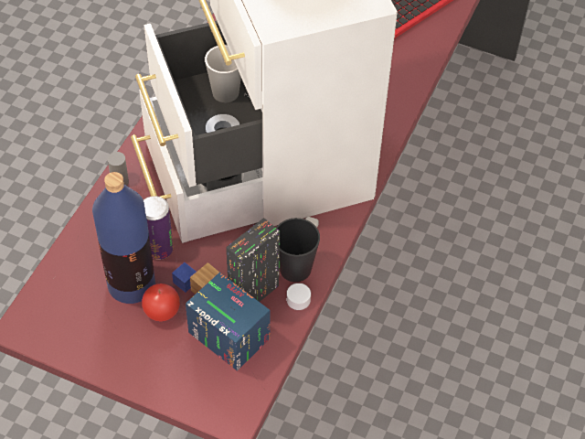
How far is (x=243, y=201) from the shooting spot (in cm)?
219.9

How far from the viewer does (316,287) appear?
7.190 feet

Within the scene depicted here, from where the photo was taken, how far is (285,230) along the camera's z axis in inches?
85.33

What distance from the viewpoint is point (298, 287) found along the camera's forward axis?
2.164 m

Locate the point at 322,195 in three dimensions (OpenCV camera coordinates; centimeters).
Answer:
(5.6, -4.6, 224.5)

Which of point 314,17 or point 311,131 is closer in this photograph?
point 314,17

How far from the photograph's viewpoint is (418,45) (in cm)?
255.9

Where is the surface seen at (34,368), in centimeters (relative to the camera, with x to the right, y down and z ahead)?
(-66.4, 38.2, 306.2)

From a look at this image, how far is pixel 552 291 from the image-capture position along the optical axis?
322.7 centimetres

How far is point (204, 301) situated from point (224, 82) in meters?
0.408

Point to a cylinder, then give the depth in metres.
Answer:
[118, 165], 2.261 metres

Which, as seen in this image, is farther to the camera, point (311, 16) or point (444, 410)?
point (444, 410)

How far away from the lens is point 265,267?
82.60 inches

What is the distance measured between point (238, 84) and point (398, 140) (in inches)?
15.17

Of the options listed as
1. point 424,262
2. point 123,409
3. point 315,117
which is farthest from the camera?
point 424,262

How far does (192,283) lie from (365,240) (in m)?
1.222

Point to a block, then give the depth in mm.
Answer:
(183, 276), 2162 mm

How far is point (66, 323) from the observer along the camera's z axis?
213.8 cm

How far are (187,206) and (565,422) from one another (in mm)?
1329
